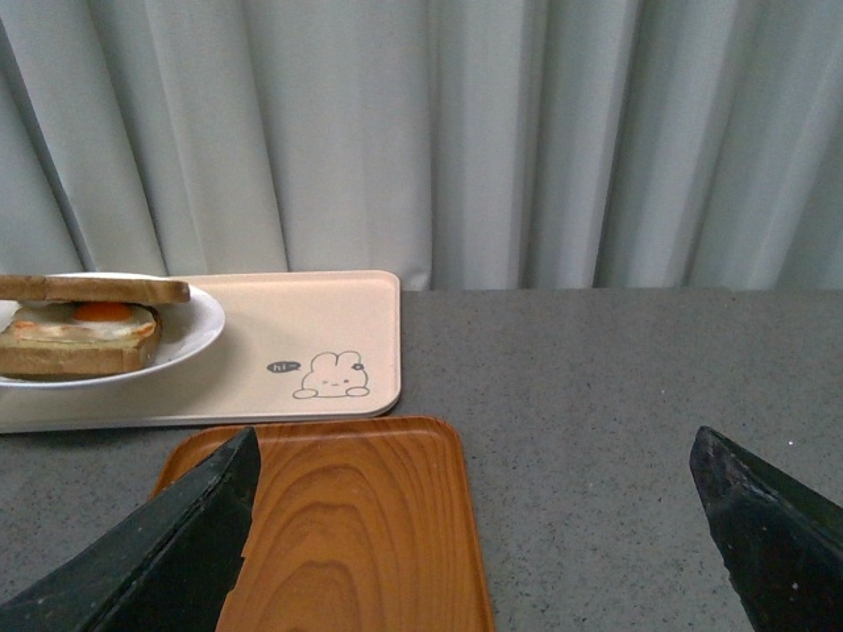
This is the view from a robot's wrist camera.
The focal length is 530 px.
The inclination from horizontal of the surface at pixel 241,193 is 84°.
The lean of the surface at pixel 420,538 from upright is 88°.
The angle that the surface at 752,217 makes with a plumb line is 3°.
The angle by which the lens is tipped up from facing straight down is 60°.
